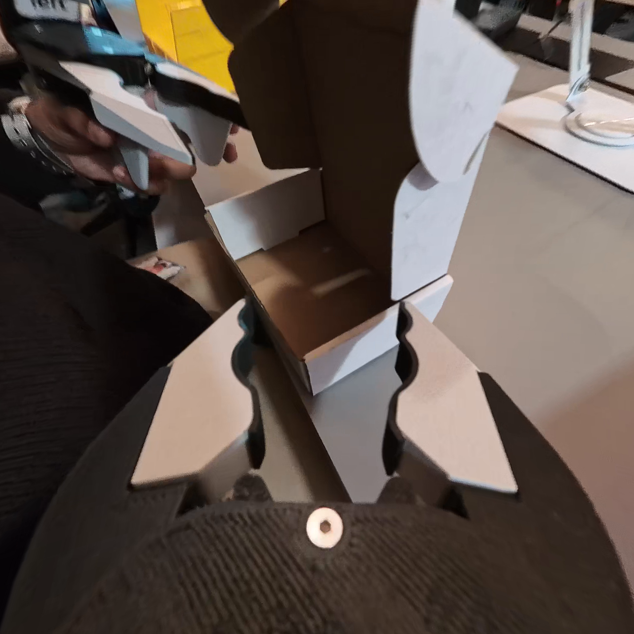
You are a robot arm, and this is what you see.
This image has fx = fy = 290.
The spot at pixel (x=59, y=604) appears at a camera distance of four centimetres.
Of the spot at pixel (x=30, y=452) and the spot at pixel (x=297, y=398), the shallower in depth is the spot at pixel (x=30, y=452).
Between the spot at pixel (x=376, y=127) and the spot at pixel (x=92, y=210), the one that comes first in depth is the spot at pixel (x=376, y=127).
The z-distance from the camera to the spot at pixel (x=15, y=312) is eighteen centimetres.
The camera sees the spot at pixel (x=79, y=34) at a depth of twenty-one centimetres.
